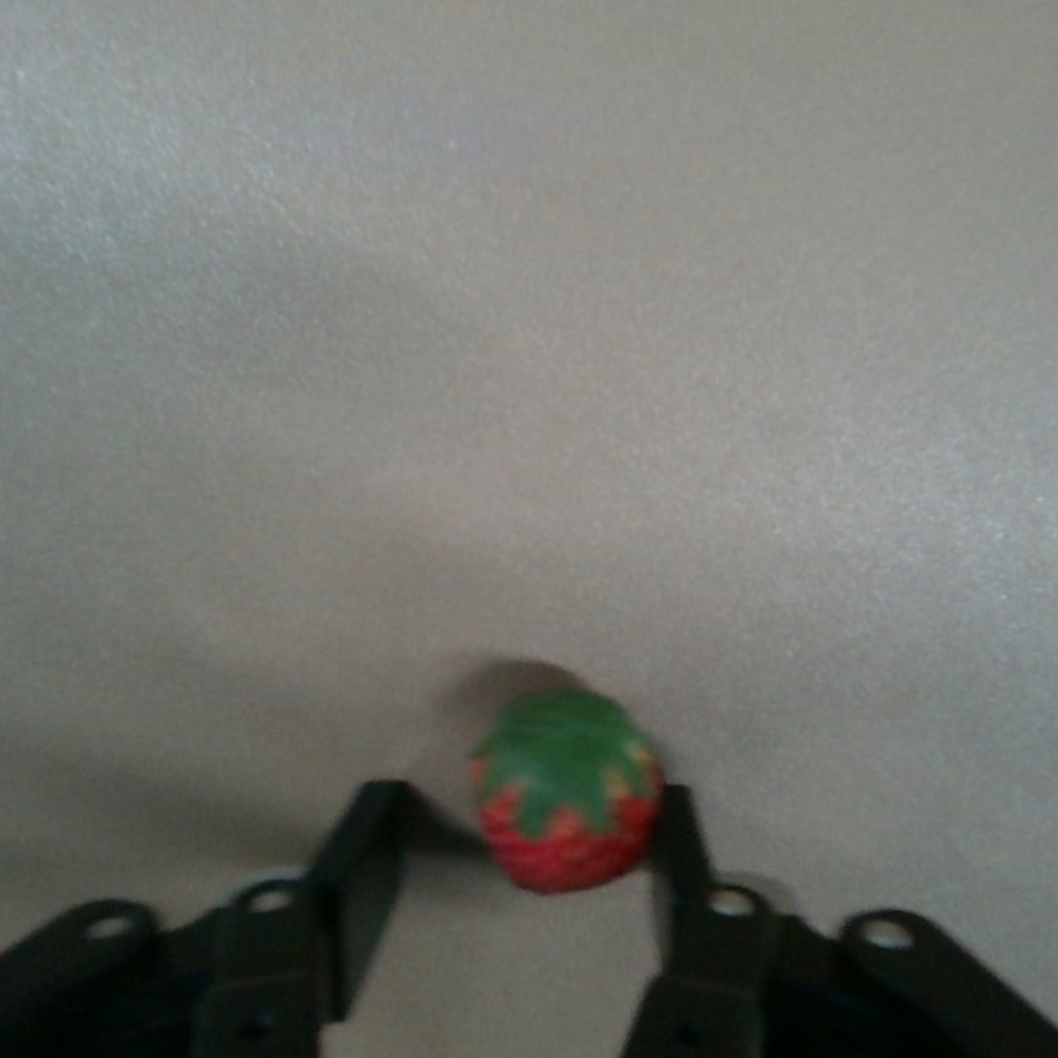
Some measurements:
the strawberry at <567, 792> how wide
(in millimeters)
~31 mm
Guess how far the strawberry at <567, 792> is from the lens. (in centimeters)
~12.9 cm
